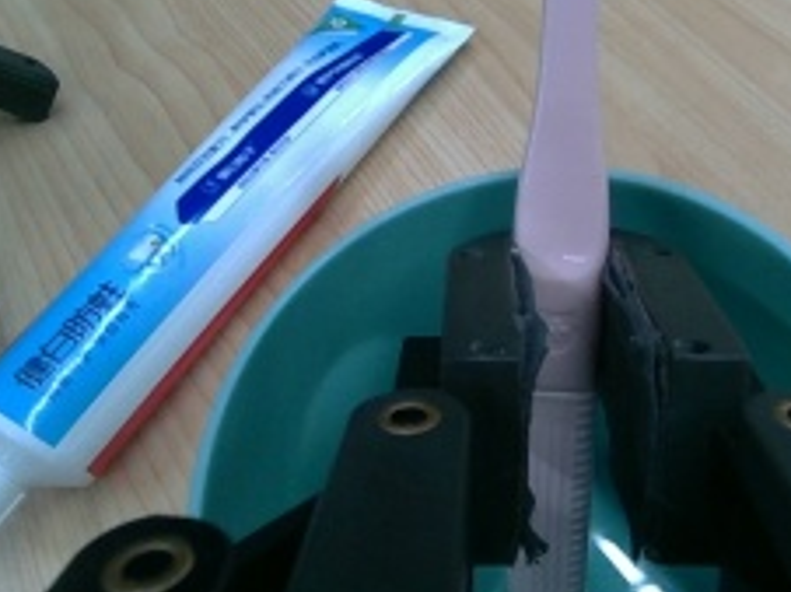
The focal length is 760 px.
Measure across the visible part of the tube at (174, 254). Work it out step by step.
Real size ~ 3.7 cm
Opposite edges: (135, 217), (234, 311)
Size in the image = sqrt((234 - 135)**2 + (311 - 217)**2) = 137 px
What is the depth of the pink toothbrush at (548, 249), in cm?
9.0
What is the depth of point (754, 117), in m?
0.24
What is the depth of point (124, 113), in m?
0.28
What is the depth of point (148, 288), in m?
0.20
